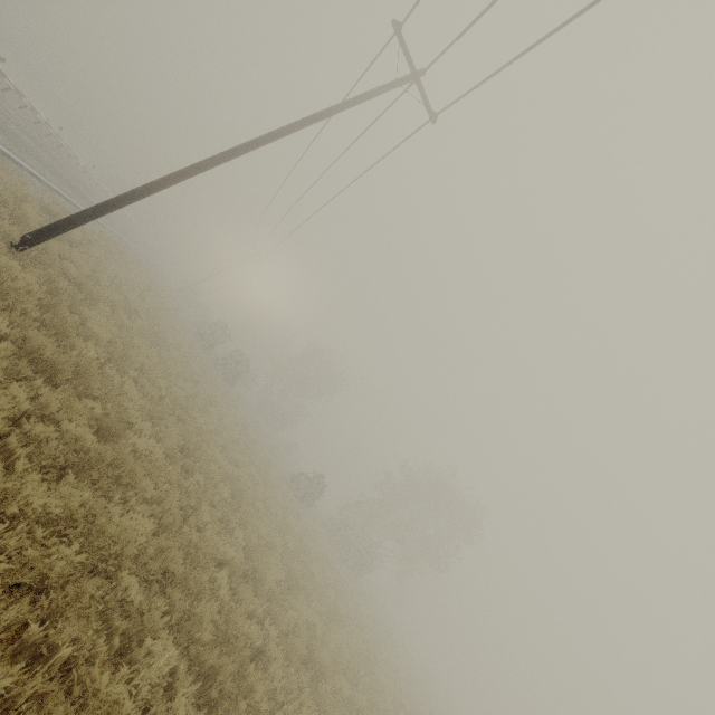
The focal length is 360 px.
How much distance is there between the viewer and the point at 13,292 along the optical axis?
623 cm

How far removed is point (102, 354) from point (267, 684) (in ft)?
26.4

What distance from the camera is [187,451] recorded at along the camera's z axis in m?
10.6

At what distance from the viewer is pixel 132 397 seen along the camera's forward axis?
862cm

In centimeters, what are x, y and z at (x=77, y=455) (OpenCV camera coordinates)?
(-420, 147, 536)

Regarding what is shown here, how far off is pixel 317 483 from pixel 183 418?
18153 millimetres

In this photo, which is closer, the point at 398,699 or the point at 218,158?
the point at 218,158

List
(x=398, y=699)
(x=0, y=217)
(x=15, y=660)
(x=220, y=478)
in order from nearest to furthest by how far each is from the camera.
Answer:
(x=15, y=660) → (x=0, y=217) → (x=220, y=478) → (x=398, y=699)

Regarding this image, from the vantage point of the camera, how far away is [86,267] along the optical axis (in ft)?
42.2

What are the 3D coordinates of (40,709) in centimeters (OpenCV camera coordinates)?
(-263, 292, 296)

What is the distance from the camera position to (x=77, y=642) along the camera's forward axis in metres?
3.77

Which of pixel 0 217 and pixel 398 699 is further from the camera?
pixel 398 699

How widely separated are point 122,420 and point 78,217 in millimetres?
4879

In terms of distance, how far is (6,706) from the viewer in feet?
9.11

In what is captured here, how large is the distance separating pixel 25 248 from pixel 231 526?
27.4 ft

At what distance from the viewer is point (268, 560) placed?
1040cm

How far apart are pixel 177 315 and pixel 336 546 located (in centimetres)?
2503

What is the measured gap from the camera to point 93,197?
2786cm

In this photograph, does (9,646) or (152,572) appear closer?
(9,646)

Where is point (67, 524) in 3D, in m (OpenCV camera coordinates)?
(-3.47, 2.00, 4.28)

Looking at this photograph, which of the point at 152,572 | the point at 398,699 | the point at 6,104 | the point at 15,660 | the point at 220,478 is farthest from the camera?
the point at 6,104
